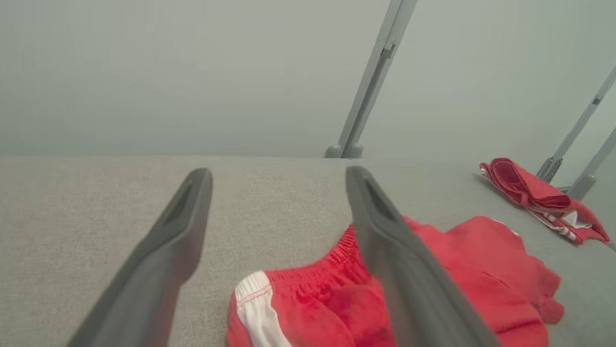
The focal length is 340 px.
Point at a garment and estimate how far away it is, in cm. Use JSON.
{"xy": [567, 216], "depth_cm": 45.0}
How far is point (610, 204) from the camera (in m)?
1.098
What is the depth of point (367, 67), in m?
0.756
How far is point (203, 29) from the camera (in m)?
0.581
